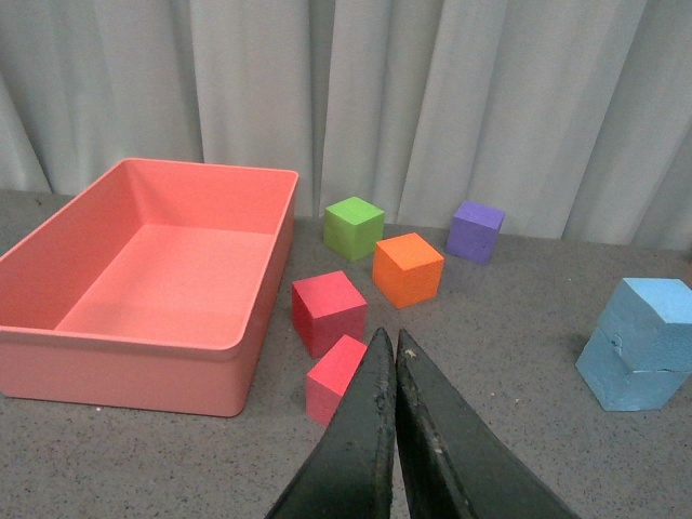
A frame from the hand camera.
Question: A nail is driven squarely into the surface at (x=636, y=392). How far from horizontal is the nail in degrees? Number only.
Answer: 2

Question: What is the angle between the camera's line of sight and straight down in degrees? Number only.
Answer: 56

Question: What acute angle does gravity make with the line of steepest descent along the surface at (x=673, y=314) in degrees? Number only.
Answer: 88

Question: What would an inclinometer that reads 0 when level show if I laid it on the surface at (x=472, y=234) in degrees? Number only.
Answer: 87

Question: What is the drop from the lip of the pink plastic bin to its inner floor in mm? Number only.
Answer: 101

